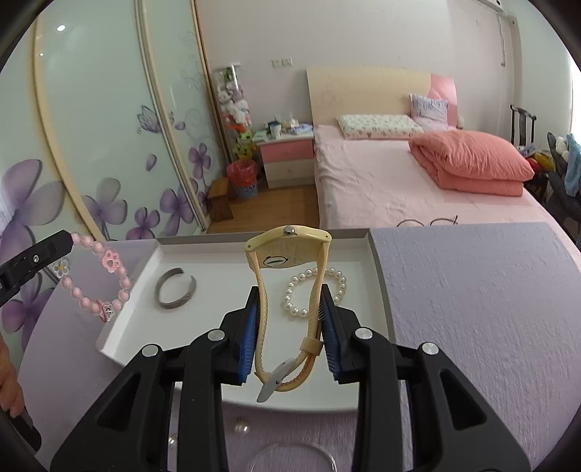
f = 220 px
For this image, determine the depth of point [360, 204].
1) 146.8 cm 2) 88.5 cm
2)
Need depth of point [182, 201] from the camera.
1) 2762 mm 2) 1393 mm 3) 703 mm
2)
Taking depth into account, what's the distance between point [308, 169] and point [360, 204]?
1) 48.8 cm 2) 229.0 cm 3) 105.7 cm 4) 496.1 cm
3)
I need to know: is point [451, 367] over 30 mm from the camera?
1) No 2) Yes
2)
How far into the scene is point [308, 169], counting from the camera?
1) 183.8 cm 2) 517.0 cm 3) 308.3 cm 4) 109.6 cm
1)
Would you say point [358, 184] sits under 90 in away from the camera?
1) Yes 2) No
1)
